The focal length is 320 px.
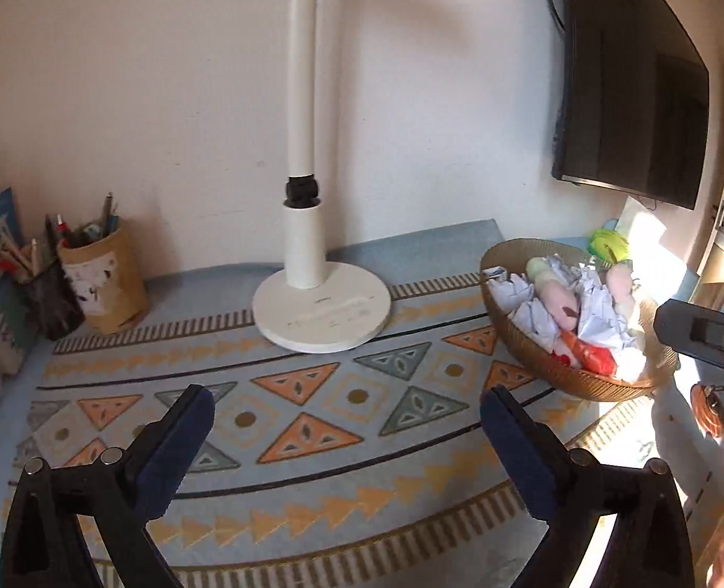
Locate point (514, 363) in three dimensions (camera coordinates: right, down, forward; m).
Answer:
(0.159, 0.072, 0.306)

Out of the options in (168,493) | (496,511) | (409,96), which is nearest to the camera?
(168,493)

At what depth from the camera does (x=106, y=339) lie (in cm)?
29.4

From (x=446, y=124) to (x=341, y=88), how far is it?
0.509 ft

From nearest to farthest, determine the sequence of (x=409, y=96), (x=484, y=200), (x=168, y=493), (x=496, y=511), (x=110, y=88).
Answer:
(x=168, y=493)
(x=496, y=511)
(x=110, y=88)
(x=409, y=96)
(x=484, y=200)

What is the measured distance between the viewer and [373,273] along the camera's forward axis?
43.0 cm

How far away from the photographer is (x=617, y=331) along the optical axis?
25.1 centimetres

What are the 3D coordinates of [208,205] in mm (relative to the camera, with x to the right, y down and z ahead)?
(-186, -109, 353)

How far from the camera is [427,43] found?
313 millimetres

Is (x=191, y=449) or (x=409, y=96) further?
(x=409, y=96)

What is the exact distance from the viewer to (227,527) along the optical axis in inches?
6.44

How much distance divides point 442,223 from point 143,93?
1.461 ft

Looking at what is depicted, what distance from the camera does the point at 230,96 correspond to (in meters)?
0.29

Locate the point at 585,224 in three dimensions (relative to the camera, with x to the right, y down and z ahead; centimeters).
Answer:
(51.0, -15.6, 59.7)

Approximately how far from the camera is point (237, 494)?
18.6 cm

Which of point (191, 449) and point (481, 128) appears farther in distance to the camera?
point (481, 128)

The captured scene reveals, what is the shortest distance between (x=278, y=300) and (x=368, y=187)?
7.42 inches

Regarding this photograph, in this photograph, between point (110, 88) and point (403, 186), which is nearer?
point (110, 88)

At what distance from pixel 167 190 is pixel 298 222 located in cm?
17.4

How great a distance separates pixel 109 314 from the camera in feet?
0.94

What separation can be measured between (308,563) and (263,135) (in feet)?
1.33

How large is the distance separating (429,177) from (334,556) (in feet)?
1.46

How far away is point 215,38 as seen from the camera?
0.24 metres
